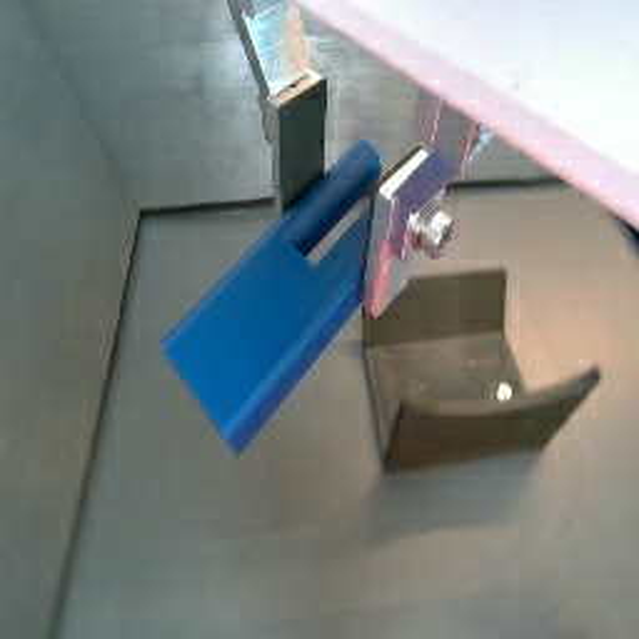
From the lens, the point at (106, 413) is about 29.7 centimeters away.
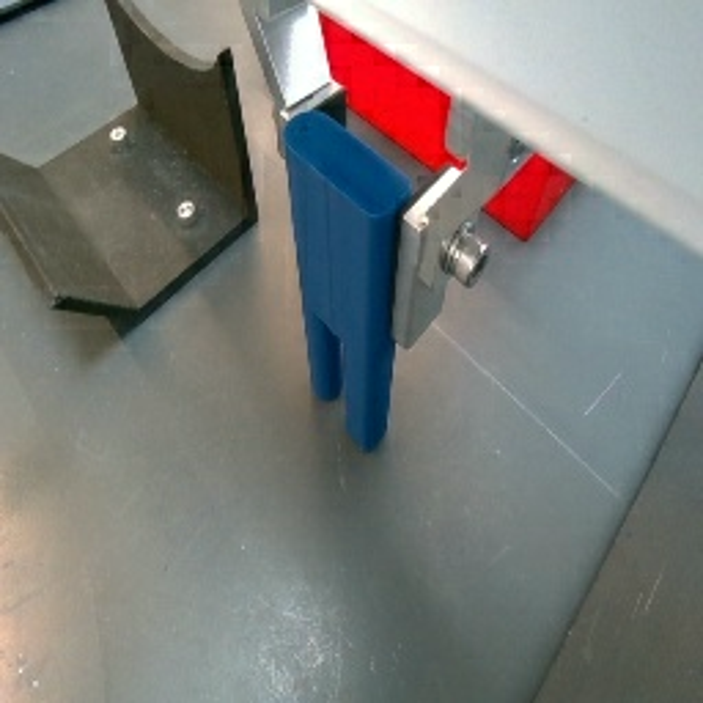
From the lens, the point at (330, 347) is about 17.5 centimeters away.
